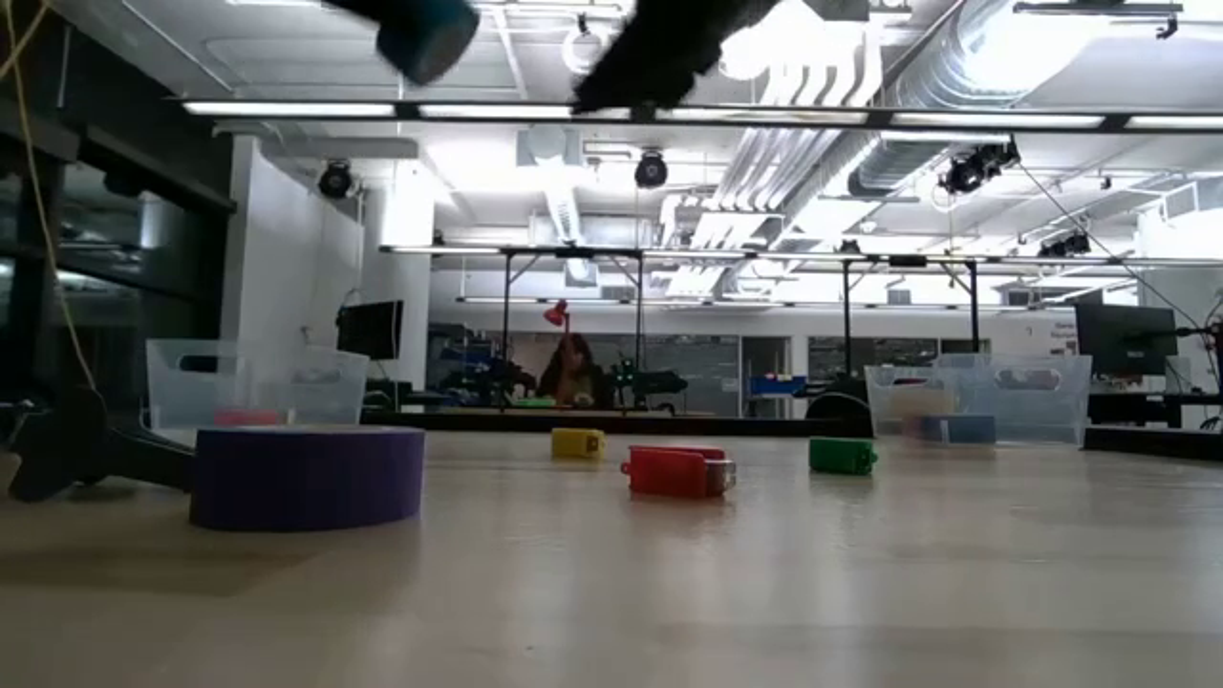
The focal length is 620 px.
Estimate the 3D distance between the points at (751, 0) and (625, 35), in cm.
7.8
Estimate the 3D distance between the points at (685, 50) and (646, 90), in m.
0.06
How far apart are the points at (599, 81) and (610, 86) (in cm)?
0.7
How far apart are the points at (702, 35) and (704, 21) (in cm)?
0.8
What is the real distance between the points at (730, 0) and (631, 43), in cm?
6.9
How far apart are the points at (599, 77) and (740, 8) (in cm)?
8.9
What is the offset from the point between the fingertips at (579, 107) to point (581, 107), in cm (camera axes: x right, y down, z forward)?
0.0, -0.6, 1.6
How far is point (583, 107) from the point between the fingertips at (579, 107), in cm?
1.8
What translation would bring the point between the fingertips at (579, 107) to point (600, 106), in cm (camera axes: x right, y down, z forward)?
1.3, -0.8, 1.8
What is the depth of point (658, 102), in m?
0.42
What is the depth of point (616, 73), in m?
0.36
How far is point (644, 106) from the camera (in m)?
0.42
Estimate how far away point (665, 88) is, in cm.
41.8
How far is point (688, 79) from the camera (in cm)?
45.2
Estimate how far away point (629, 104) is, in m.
0.41
